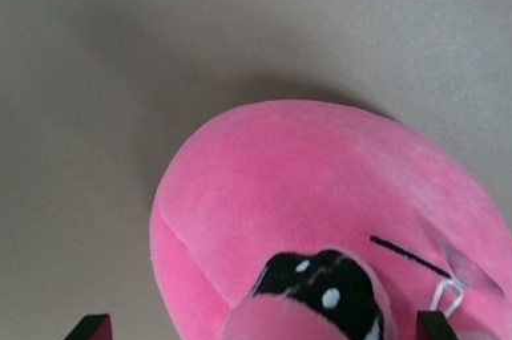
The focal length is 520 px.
up or down in the picture so the gripper points at the toy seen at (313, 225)
Go up to aim at the toy.
How far does the arm still need to advance before the fingertips are even with the toy?
1.0 inches forward.
By how much, and which way, is the toy off to the side of the gripper?
It's 0.6 inches right.
